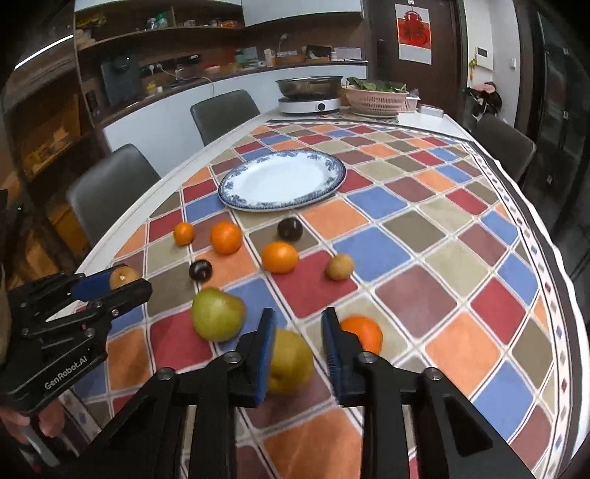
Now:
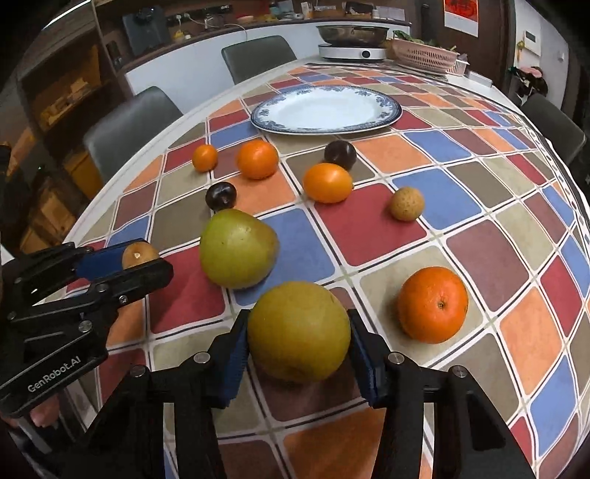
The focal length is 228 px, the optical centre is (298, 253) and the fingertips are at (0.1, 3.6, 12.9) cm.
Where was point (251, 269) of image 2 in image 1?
[228, 328]
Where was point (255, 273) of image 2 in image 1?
[231, 330]
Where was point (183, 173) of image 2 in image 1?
[165, 245]
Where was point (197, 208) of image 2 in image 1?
[182, 279]
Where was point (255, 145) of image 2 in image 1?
[223, 227]
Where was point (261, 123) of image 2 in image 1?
[227, 199]
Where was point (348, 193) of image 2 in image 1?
[296, 263]
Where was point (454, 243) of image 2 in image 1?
[382, 290]
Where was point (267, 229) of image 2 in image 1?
[236, 301]
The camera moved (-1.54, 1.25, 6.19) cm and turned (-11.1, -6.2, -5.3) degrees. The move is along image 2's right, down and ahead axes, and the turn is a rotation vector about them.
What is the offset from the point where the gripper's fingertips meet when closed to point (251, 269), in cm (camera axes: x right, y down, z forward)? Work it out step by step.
In image 1: (228, 328)
Lens distortion: small
Without the rotation = (228, 328) rotated by (11.1, 6.2, 5.3) degrees = (252, 275)
Disparity in y = 275 - 269 = 6 px, too small to triangulate
Depth ≈ 12.1 cm
Right of the camera = (x - centre x) × depth / focal length = (251 - 298) × 12.1 / 228 = -2.5 cm
Down from the camera = (y - centre y) × depth / focal length = (269 - 253) × 12.1 / 228 = 0.8 cm
From the fingertips = (right, down, depth) - fingertips = (-2.5, 0.8, 12.1) - (0.1, 3.6, 12.9) = (-2.6, -2.8, -0.8) cm
Would closing now pinch that exact spot? no
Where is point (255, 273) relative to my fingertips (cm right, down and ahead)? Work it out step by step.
In image 1: (231, 330)
Lens distortion: small
Without the rotation = (231, 330) rotated by (11.1, 6.2, 5.3) degrees = (255, 277)
Disparity in y = 277 - 273 = 4 px, too small to triangulate
Depth ≈ 12.4 cm
Right of the camera = (x - centre x) × depth / focal length = (255 - 298) × 12.4 / 228 = -2.3 cm
Down from the camera = (y - centre y) × depth / focal length = (273 - 253) × 12.4 / 228 = 1.1 cm
From the fingertips = (right, down, depth) - fingertips = (-2.3, 1.1, 12.4) - (0.1, 3.6, 12.9) = (-2.4, -2.5, -0.5) cm
Would closing now pinch that exact spot? no
